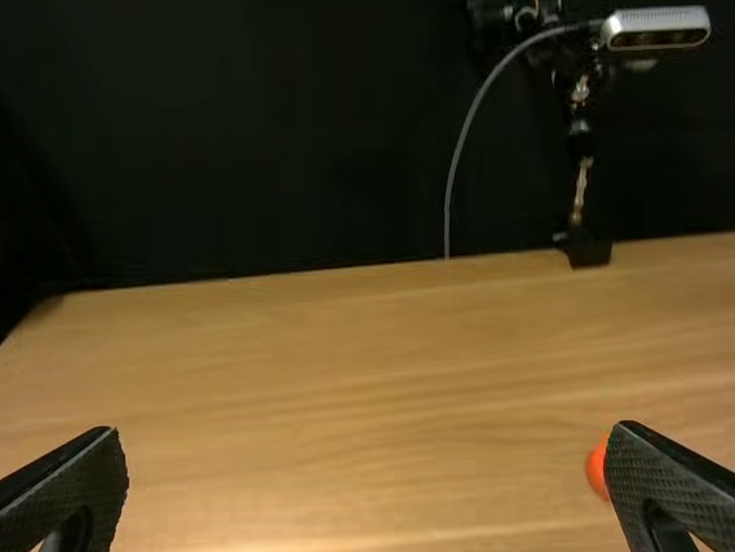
[request] I need to know which is nearer the camera, the surface at 97,18 or the surface at 288,418.
[1] the surface at 97,18
[2] the surface at 288,418
[reply] 2
[request] The surface at 646,190 or the surface at 44,512: which one is nearer the camera?
[1] the surface at 44,512
[2] the surface at 646,190
[reply] 1
[request] In this image, which is closer: the surface at 66,431 or the surface at 256,31?
[1] the surface at 66,431
[2] the surface at 256,31
[reply] 1
[request] How far away from the viewer does the surface at 194,43 sit?
[1] 11.2 inches
[2] 5.5 inches
[3] 2.7 inches
[4] 23.0 inches
[reply] 4
